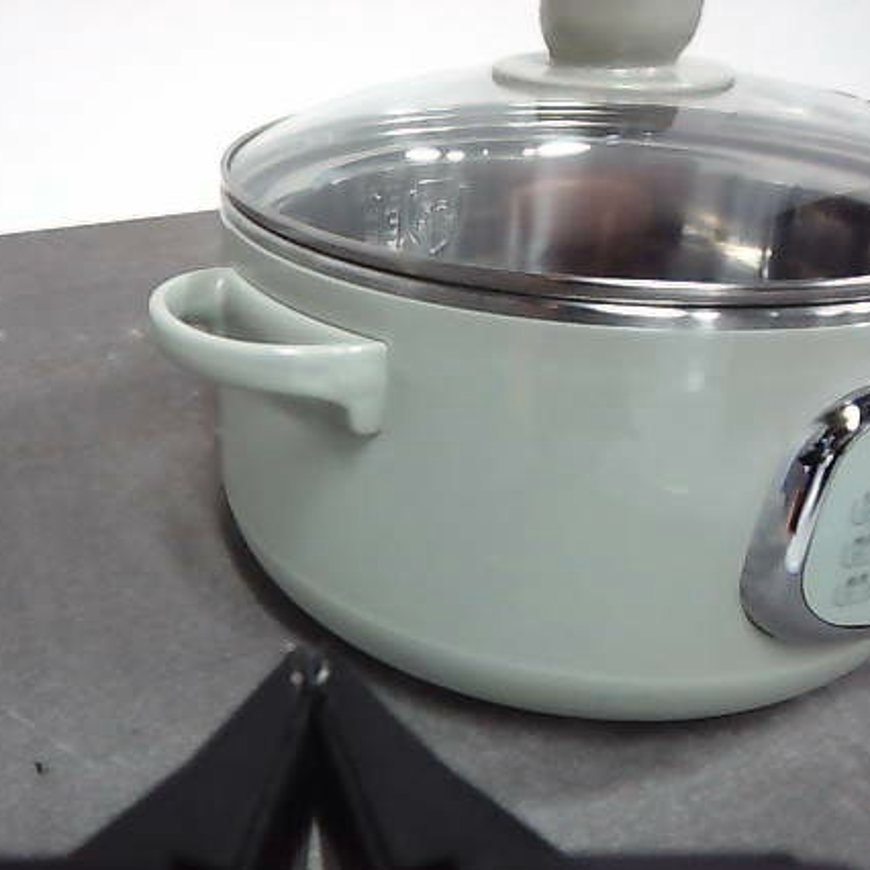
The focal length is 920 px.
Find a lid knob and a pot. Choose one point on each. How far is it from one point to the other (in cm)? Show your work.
Lid knob: pixel (589, 31), depth ≈ 26.2 cm
Pot: pixel (570, 337), depth ≈ 19.8 cm
Difference across the image ≈ 10.0 cm
Depth difference = 26.2 - 19.8 = 6.4 cm
Total distance = √(difference across the image² + depth difference²) = √(10.0² + 6.4²) = 11.9 cm
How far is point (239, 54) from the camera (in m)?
0.691
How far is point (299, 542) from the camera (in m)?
0.272
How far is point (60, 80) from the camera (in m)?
0.656
